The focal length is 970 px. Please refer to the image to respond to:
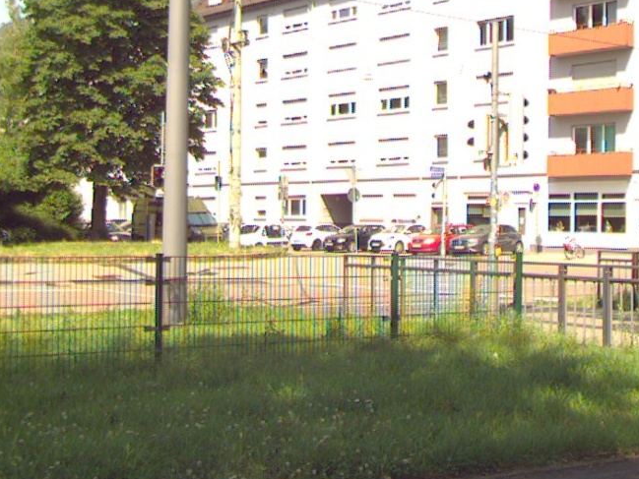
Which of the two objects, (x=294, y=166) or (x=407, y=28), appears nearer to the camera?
(x=407, y=28)

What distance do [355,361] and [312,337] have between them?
185cm

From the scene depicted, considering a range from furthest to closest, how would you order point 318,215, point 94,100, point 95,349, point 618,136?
1. point 318,215
2. point 618,136
3. point 94,100
4. point 95,349

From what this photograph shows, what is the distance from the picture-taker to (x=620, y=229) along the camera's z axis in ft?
151

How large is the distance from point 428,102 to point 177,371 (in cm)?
4699

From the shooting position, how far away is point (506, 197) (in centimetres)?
5050

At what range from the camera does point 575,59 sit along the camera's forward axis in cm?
4761

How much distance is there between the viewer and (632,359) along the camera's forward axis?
8.56m

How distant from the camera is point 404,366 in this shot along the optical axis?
8.56 meters

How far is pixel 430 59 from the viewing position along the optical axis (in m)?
53.8

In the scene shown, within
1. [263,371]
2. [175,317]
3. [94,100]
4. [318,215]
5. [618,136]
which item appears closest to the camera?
[263,371]

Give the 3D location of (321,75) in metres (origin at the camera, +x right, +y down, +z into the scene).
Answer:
(0.05, -9.82, 60.09)

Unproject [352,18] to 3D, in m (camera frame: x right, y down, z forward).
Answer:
(1.96, -12.80, 57.99)

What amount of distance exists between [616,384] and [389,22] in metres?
49.9

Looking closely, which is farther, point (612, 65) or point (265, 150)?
point (265, 150)

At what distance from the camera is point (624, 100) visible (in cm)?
4544

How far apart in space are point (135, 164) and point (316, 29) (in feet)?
72.8

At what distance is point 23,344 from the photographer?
30.2 feet

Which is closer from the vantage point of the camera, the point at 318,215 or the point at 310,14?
the point at 318,215

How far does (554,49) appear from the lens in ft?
158

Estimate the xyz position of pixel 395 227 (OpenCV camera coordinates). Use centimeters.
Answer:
(379, -57, 4885)

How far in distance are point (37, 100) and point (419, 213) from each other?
22.0 metres

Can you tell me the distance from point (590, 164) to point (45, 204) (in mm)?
27103
